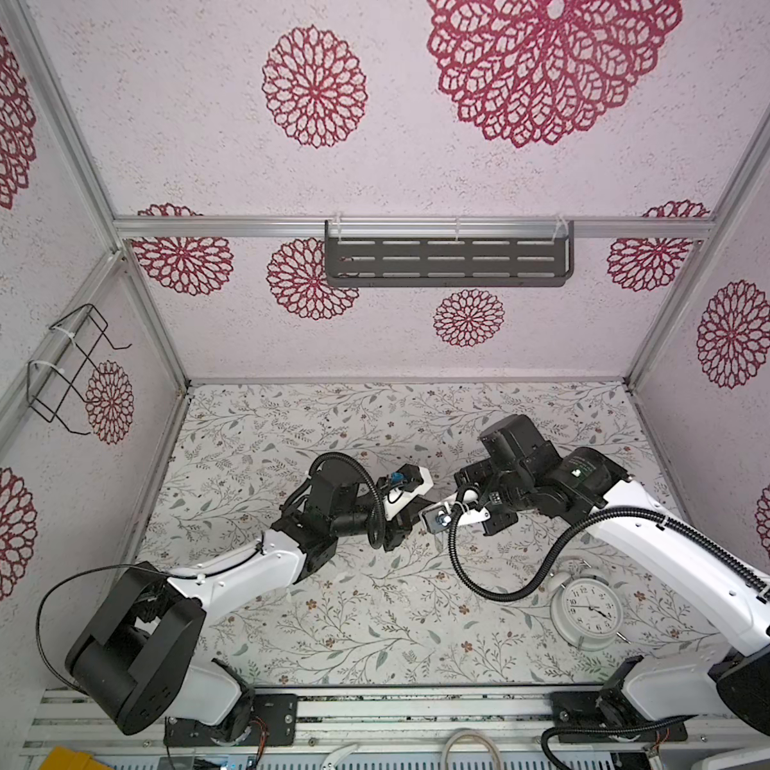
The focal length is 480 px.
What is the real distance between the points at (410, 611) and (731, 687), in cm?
51.3
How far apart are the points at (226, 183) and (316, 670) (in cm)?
89.3
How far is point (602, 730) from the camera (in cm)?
74.1
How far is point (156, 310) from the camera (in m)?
1.096
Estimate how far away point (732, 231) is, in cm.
93.3
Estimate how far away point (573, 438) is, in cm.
112.9
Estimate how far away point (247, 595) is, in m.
0.549
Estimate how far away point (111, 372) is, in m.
0.990
